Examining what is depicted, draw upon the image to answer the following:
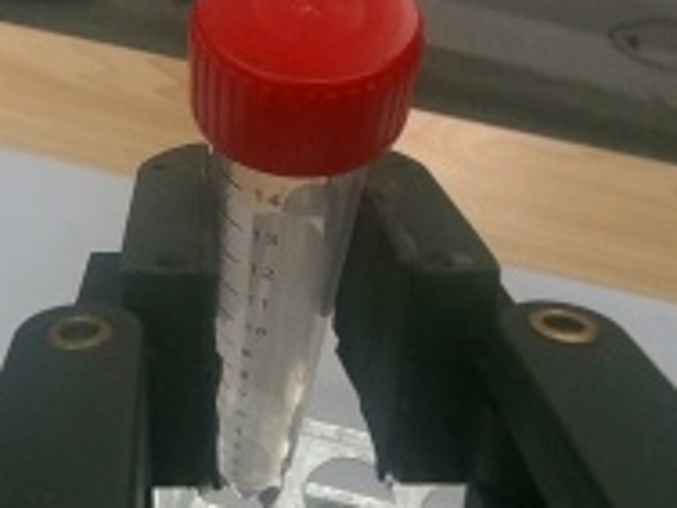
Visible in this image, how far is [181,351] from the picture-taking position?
7.7cm

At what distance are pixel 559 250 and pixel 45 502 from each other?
0.314 m

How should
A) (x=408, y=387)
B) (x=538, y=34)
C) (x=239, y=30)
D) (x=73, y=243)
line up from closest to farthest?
(x=239, y=30) < (x=408, y=387) < (x=73, y=243) < (x=538, y=34)

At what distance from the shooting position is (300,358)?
9.9cm

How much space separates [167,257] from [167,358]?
0.033 feet

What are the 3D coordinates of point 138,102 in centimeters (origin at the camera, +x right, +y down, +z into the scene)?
(-9.4, -7.1, 35.5)

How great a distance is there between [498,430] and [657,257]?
29.7 cm

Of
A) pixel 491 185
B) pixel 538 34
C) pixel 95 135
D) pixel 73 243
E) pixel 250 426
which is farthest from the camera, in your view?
pixel 538 34

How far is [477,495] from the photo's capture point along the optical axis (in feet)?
0.269

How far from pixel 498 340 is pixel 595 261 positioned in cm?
28.2

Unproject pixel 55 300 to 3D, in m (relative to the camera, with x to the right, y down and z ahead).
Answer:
(-0.097, 0.016, 0.258)

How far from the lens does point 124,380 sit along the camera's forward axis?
65 millimetres

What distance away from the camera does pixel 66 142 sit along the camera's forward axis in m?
0.332

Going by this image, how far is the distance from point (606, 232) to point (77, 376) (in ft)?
1.060

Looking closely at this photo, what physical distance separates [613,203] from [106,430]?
0.341 metres

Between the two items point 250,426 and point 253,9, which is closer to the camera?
point 253,9

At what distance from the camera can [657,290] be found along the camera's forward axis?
34.2cm

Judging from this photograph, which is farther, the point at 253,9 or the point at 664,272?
the point at 664,272

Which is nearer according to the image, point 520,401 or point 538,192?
point 520,401

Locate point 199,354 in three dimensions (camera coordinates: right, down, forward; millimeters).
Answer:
(-14, 10, 78)

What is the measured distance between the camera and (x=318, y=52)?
6.2cm

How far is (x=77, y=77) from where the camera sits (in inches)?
14.09

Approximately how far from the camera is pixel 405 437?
3.35 inches
